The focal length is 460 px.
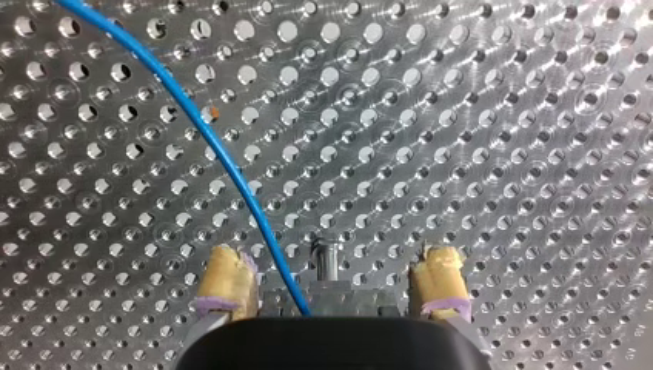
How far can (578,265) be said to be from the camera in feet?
0.926

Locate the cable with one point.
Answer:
(224, 158)

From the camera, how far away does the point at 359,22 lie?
0.216 meters

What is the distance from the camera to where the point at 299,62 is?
0.223 m

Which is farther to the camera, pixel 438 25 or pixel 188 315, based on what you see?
pixel 188 315

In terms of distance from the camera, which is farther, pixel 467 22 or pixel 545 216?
pixel 545 216

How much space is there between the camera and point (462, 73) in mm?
229

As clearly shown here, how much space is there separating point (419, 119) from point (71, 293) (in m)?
0.226

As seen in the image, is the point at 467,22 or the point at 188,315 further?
the point at 188,315

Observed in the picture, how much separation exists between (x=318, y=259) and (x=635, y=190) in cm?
18.2

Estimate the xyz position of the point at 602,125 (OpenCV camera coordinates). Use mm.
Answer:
(144, -38, 244)

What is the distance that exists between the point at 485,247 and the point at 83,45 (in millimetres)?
237

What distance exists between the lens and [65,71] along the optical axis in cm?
22.2

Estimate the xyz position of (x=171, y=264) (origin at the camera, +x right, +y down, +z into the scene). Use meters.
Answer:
(-0.092, 0.039, 0.272)

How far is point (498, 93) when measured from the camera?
23.4 cm

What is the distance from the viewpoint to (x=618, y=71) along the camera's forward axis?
9.09 inches

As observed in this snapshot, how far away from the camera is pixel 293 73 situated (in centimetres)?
22.6

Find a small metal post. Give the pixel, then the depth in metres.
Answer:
(324,258), 0.260 metres

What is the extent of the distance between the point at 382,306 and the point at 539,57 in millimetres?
159
